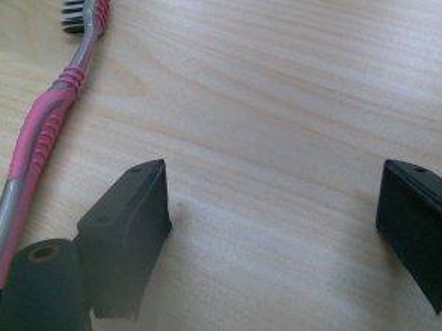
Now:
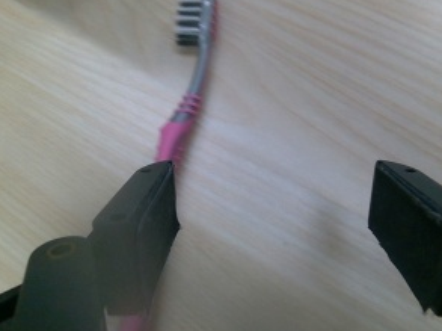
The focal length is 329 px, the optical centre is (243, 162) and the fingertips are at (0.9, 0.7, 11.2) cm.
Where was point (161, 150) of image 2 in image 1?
[29, 116]
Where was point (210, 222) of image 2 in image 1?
[89, 192]
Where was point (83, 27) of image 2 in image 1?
out of view
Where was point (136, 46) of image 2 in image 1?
[26, 42]
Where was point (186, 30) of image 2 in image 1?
[70, 17]
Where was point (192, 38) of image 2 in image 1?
[77, 24]
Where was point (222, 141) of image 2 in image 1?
[109, 112]
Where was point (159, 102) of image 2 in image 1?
[44, 85]
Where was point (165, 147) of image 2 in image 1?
[32, 115]
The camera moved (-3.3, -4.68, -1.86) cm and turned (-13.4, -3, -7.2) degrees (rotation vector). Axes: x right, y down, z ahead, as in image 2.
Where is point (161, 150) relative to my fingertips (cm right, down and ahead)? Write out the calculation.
Same point in image 1: (29, 116)
Lens distortion: small
With the camera's turn undone = (29, 116) rotated by (13.4, 3, 7.2) degrees = (51, 9)
Shift in y = 9 − 150 = -141 px
Pixels from centre = 9 − 162 = -153 px
Depth = (focal length × move down − pixels from centre × move ahead) ÷ shift = (329 × (-4.68) − (-153) × (-1.86)) ÷ (-141) = (-1539.72 − 284.58) ÷ (-141) = -1824.3 ÷ (-141) = 12.9 cm
Right of the camera = (x − centre x) × depth ÷ focal length = (161 − 243) × 12.9 ÷ 329 = -3.2 cm
Down from the camera = (y − centre y) × depth ÷ focal length = (150 − 162) × 12.9 ÷ 329 = -0.5 cm
Offset = (right, down, depth) − fingertips = (-3.2, -0.5, 12.9) − (0.9, 0.7, 11.2) = (-4.1, -1.2, 1.7) cm
Is that point where the fingertips would close? no
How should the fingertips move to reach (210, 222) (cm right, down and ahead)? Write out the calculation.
Same point in image 1: (89, 192)
Lens distortion: small
With the camera's turn undone = (89, 192) rotated by (13.4, 3, 7.2) degrees = (110, 97)
Shift in y = 97 − 222 = -125 px
Pixels from centre = 97 − 162 = -65 px
Depth = (focal length × move down − pixels from centre × move ahead) ÷ shift = (329 × (-4.68) − (-65) × (-1.86)) ÷ (-125) = (-1539.72 − 120.9) ÷ (-125) = -1660.62 ÷ (-125) = 13.3 cm
Right of the camera = (x − centre x) × depth ÷ focal length = (210 − 243) × 13.3 ÷ 329 = -1.3 cm
Down from the camera = (y − centre y) × depth ÷ focal length = (222 − 162) × 13.3 ÷ 329 = 2.4 cm
Offset = (right, down, depth) − fingertips = (-1.3, 2.4, 13.3) − (0.9, 0.7, 11.2) = (-2.2, 1.7, 2.1) cm
Is that point where the fingertips would close? no
